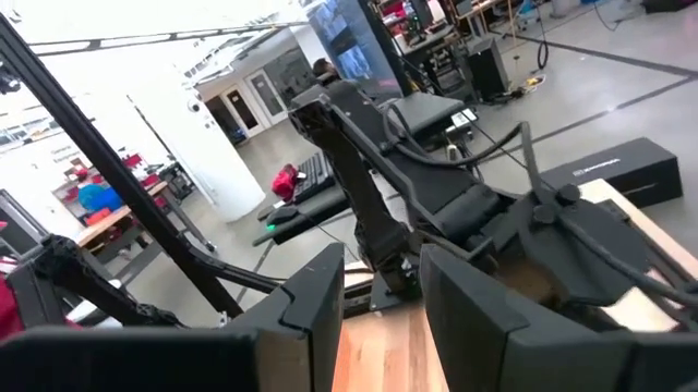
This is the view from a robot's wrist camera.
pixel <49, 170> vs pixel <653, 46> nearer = Pixel <653, 46>.
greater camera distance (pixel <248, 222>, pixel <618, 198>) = Pixel <248, 222>.
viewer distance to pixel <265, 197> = 4.56 metres.
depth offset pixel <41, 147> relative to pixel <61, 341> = 4.42 metres.
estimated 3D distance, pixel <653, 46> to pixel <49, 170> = 6.82 metres.
